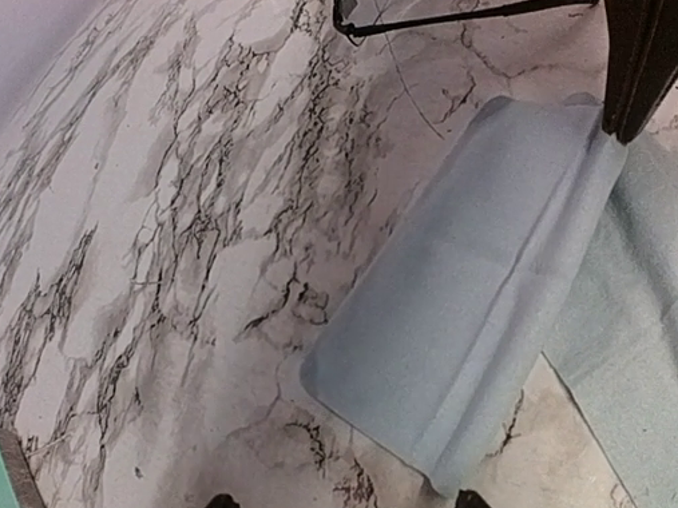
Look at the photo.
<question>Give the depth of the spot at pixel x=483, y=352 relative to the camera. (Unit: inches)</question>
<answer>The depth is 5.0 inches.</answer>
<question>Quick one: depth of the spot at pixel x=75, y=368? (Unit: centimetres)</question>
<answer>19.2 centimetres, roughly.</answer>
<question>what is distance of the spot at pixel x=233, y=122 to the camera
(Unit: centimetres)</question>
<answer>22.5 centimetres from the camera.</answer>
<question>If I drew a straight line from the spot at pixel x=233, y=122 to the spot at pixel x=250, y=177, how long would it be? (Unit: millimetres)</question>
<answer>Best guess: 44 millimetres.</answer>
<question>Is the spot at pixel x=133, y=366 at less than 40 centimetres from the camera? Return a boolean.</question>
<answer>True</answer>
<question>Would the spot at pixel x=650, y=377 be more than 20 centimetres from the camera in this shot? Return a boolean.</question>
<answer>False</answer>
